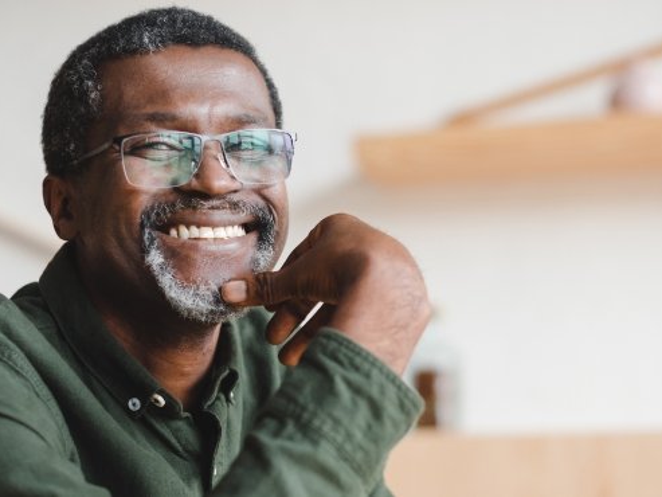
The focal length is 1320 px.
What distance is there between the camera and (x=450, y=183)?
98.5 inches

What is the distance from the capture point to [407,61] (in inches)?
100

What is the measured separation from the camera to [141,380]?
118cm

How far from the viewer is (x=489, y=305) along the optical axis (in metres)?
2.50

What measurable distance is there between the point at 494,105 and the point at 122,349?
4.67 ft

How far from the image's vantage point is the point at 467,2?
2.53 meters

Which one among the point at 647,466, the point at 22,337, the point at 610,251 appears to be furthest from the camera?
the point at 610,251

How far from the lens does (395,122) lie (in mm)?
2537

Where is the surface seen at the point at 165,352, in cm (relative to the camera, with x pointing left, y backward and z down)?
(15, -123, 10)

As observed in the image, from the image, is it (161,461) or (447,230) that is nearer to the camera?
(161,461)

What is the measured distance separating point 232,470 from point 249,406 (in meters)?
0.46

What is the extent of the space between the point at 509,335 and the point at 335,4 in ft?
2.36

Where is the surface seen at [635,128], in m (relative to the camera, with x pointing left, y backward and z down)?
(-0.52, -2.25, -0.21)

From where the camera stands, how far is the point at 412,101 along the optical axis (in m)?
2.53

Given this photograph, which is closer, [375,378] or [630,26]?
[375,378]

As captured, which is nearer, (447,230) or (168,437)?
(168,437)

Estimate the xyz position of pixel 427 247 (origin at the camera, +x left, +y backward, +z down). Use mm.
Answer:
(-184, -2505, -1)

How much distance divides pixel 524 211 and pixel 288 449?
5.49ft

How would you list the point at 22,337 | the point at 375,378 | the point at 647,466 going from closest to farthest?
the point at 375,378 < the point at 22,337 < the point at 647,466

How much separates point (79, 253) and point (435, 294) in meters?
1.32

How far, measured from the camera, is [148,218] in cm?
118

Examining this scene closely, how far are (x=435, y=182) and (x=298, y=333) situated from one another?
4.64ft

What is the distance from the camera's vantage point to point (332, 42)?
2.56 metres
